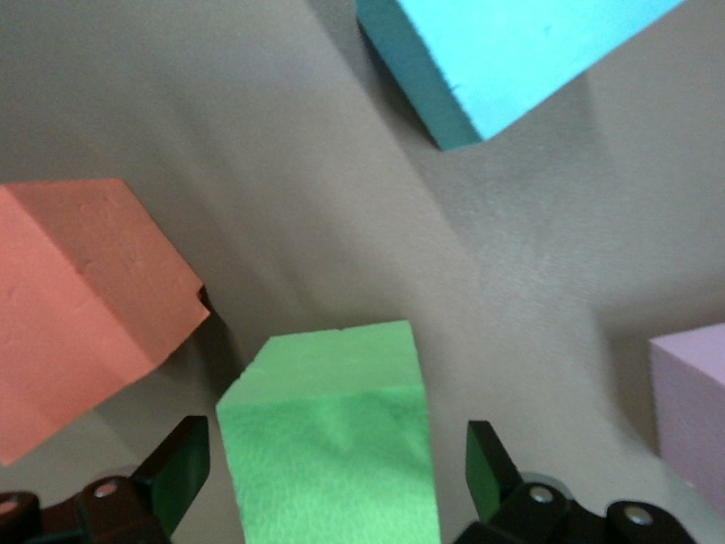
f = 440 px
<question>Are my finger tips less than 0.1 m off from the green block at (323, 419)? (yes/no)</question>
<answer>Yes.</answer>
<question>I want to know the distance between the gripper fingertips and the pink block at (99, 294).</question>
<answer>Approx. 0.097 m.</answer>
